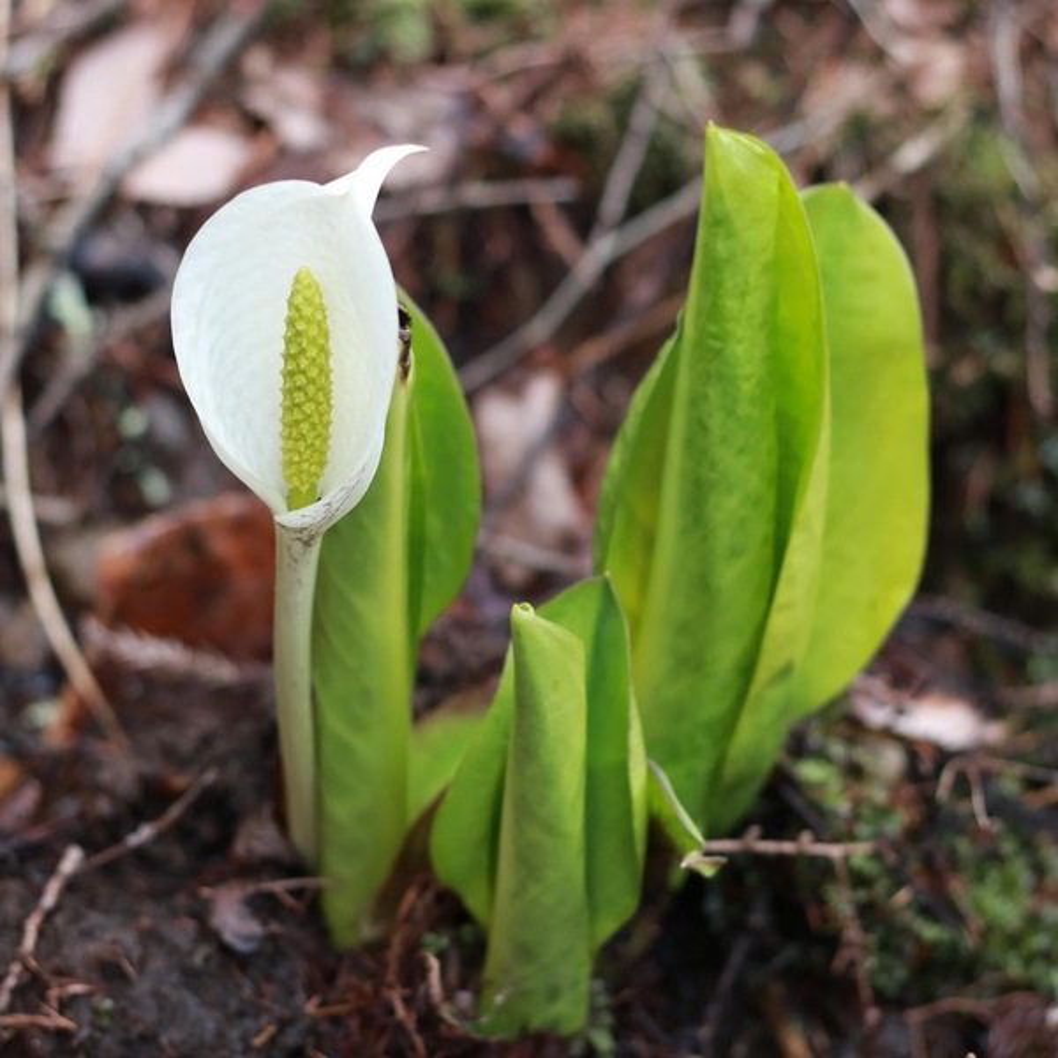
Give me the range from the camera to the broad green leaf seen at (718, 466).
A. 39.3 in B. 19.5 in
B
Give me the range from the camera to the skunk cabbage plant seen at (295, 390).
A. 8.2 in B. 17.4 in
B
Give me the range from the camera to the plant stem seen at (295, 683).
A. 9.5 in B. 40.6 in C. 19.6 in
C
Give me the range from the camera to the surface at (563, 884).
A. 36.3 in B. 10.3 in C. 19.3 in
C
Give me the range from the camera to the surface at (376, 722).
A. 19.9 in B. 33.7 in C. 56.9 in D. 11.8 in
A
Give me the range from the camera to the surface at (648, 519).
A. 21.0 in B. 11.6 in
A
